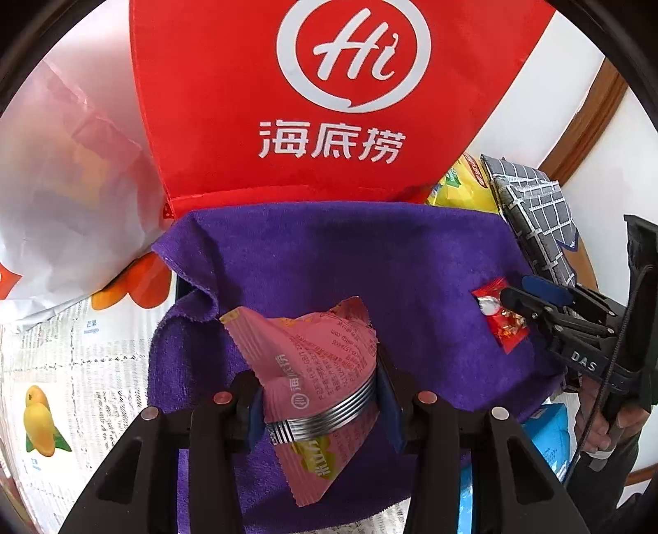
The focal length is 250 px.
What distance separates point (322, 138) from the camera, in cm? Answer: Around 13.7 centimetres
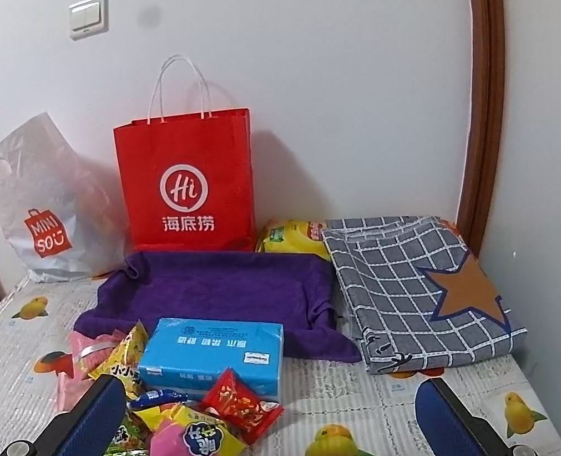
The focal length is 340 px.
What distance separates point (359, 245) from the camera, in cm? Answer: Around 60.9 centimetres
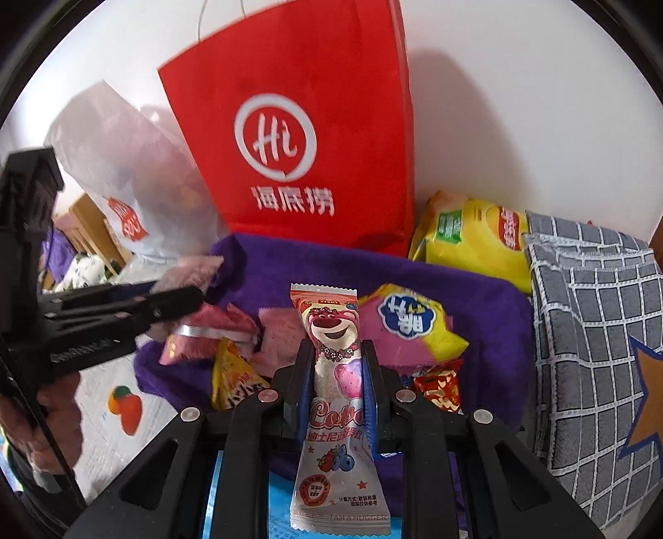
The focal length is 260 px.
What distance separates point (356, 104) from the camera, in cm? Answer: Around 14.5 centimetres
